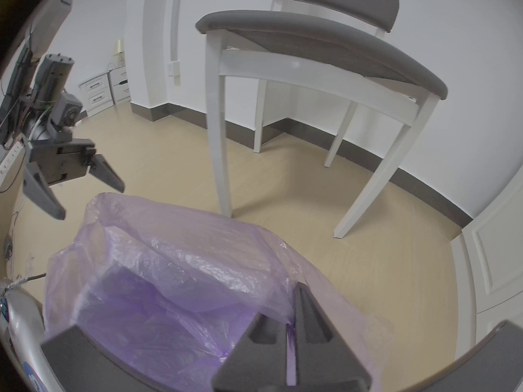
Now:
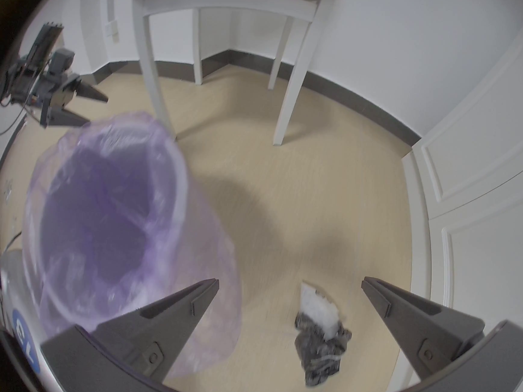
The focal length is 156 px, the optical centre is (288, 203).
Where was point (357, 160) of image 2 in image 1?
[413, 253]
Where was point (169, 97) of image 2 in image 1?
[227, 161]
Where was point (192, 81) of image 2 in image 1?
[251, 147]
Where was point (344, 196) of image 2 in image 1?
[401, 297]
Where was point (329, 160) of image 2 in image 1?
[388, 255]
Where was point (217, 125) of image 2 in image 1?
[277, 207]
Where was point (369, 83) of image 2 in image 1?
[421, 163]
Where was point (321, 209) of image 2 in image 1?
[379, 314]
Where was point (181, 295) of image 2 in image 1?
on the gripper
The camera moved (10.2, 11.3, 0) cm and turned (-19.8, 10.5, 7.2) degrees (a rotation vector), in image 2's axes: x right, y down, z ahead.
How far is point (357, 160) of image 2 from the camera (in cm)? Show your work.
Match in image 1: (413, 253)
Lens distortion: too large to triangulate
Depth ≈ 56.2 cm
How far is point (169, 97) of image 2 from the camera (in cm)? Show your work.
Match in image 1: (227, 161)
Lens distortion: too large to triangulate
Depth ≈ 45.9 cm
